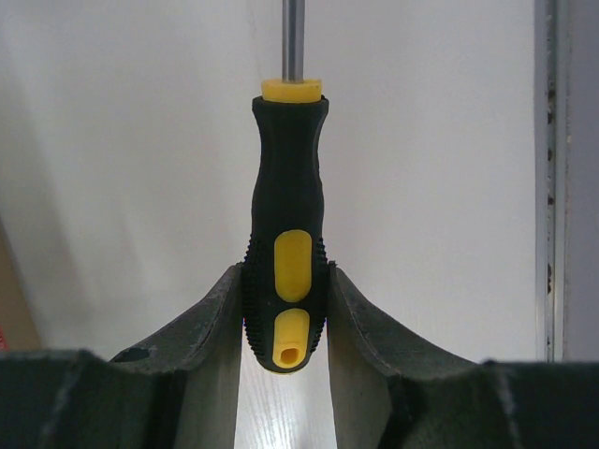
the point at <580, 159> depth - 35.7 cm
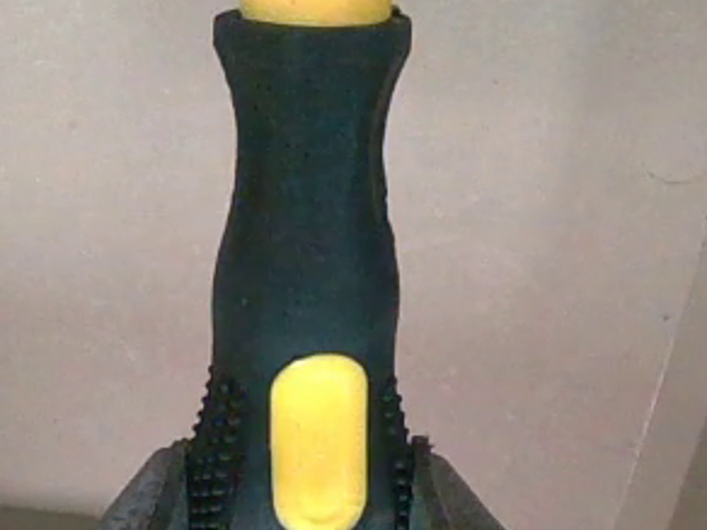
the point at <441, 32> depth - 20.1 cm
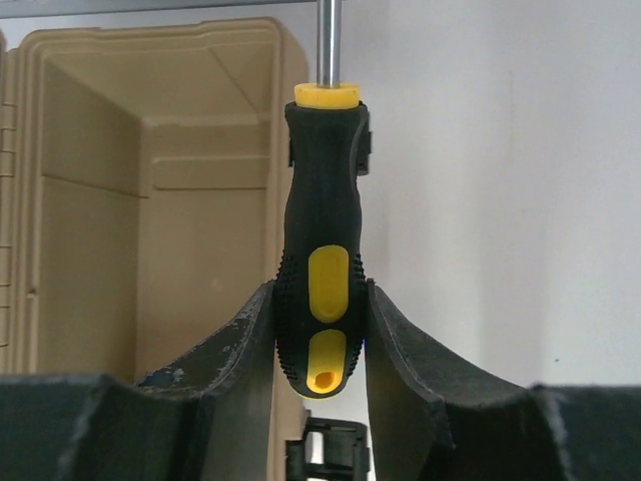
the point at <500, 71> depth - 48.5 cm
